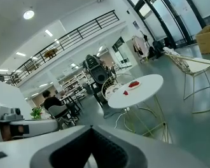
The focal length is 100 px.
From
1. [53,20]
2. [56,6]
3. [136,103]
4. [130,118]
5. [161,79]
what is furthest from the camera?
[53,20]

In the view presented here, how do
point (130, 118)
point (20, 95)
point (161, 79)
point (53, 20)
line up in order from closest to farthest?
point (161, 79) → point (130, 118) → point (20, 95) → point (53, 20)

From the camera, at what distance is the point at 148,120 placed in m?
1.29

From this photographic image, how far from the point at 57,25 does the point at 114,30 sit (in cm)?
354.2

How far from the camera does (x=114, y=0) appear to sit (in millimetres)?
4377

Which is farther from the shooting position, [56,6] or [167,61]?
[56,6]

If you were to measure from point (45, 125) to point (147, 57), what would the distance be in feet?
16.31

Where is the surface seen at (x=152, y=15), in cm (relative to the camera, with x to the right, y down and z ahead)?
(218.8, -295.6, 350.7)

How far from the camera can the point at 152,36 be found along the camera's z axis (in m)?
4.25

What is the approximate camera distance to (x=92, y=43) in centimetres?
495.4

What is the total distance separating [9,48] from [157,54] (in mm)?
8148

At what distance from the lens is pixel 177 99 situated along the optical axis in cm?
135.1

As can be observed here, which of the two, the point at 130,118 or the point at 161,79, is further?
the point at 130,118

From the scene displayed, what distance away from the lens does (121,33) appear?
19.853 feet

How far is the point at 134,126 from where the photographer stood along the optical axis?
4.341 feet

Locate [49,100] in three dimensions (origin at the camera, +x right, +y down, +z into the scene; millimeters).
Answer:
(-1379, 420, 2156)

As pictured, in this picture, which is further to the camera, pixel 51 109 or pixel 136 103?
pixel 51 109

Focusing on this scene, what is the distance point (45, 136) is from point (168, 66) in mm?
3430

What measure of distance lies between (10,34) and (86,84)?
5.48 meters

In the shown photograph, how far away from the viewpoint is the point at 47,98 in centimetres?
217.3

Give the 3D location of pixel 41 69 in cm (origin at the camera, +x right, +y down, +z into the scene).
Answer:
(-344.9, -77.0, 456.9)

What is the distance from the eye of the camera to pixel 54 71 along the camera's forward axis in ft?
16.14

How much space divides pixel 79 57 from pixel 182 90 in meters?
4.97
